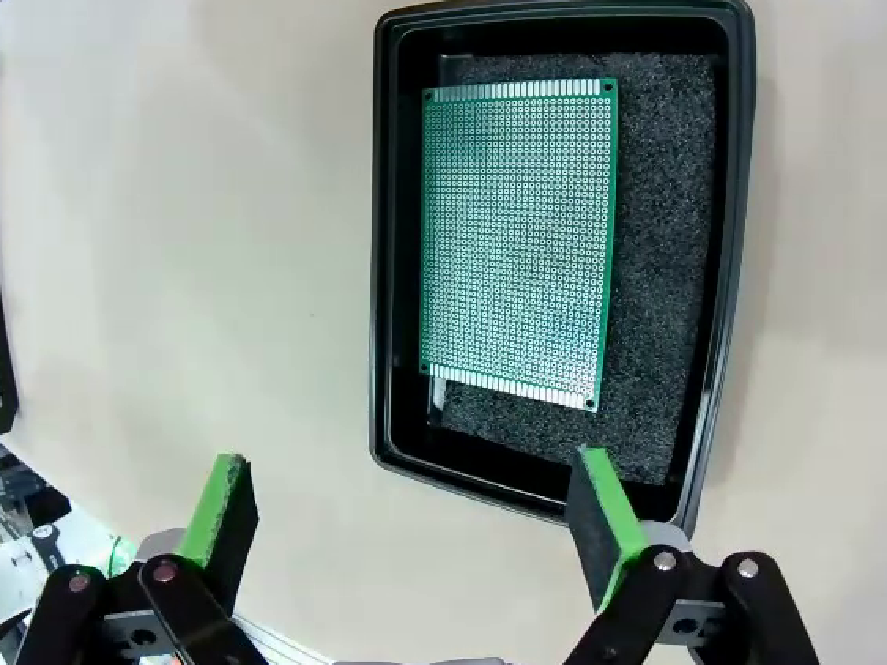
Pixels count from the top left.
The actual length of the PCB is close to 0.121m.
